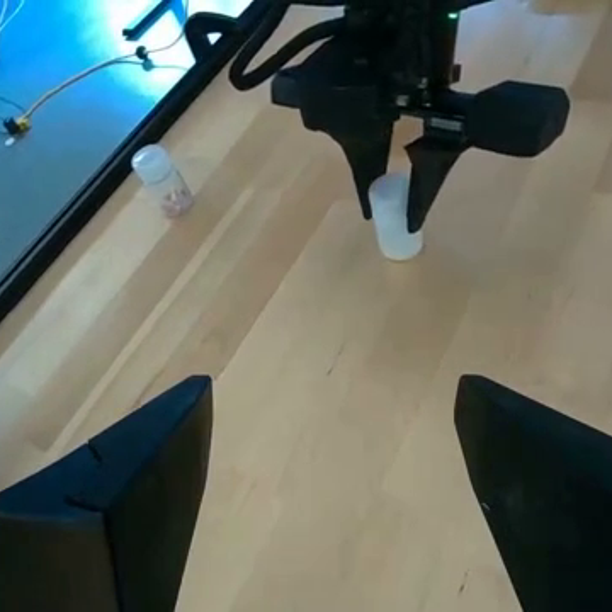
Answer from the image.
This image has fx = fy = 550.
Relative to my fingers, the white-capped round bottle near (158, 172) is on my left.
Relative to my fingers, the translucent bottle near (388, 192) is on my right.
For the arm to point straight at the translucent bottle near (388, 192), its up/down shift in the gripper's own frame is 0.1 in up.
